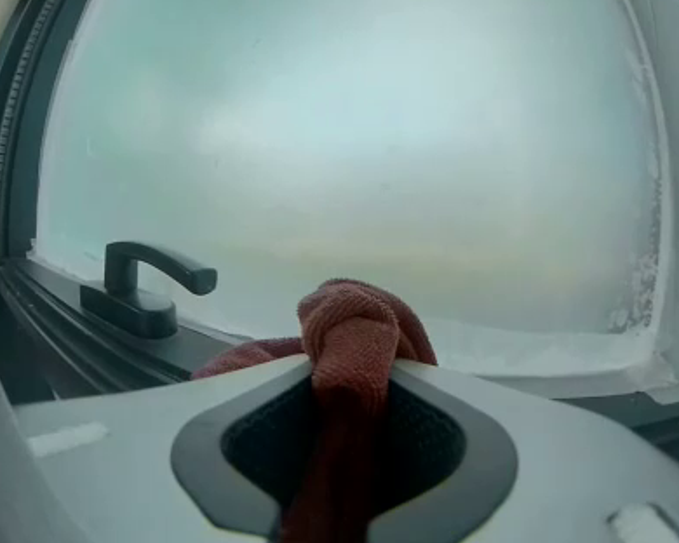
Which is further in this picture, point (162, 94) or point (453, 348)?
point (162, 94)

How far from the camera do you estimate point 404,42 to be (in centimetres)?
12.4

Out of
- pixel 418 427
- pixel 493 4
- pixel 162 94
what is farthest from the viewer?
pixel 162 94

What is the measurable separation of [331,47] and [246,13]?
0.318 feet

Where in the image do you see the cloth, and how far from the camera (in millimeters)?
[343, 385], 86 millimeters

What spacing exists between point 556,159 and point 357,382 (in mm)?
154

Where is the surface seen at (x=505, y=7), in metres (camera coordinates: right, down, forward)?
(0.108, -0.167, 0.100)

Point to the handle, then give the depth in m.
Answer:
[166, 263], 0.135 m

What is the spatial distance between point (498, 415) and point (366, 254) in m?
0.105

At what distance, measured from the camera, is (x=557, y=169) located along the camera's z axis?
0.113 metres

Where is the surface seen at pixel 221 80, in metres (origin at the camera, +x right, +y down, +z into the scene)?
(-0.094, -0.143, 0.162)

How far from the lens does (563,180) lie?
113 millimetres

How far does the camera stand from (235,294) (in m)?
0.179

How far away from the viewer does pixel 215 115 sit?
0.548 ft

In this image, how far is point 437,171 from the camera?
5.22 inches

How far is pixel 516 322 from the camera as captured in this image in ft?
0.436

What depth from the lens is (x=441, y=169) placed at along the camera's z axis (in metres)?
0.132

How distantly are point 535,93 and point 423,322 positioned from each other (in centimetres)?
15.2

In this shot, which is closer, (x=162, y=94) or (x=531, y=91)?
(x=531, y=91)
